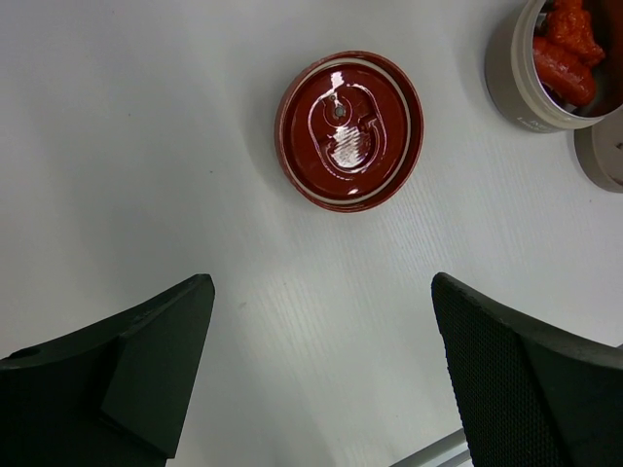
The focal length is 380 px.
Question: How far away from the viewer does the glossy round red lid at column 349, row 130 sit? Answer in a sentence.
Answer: The glossy round red lid at column 349, row 130 sits 11.4 inches from the camera.

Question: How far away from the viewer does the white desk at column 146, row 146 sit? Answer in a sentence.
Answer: The white desk at column 146, row 146 sits 11.0 inches from the camera.

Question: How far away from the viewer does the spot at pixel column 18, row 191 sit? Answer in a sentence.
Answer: The spot at pixel column 18, row 191 sits 10.4 inches from the camera.

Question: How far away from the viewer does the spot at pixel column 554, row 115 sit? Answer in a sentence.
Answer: The spot at pixel column 554, row 115 sits 11.8 inches from the camera.

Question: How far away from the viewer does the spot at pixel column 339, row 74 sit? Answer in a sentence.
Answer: The spot at pixel column 339, row 74 sits 10.7 inches from the camera.

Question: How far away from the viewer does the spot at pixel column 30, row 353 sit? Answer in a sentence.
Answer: The spot at pixel column 30, row 353 sits 2.9 inches from the camera.

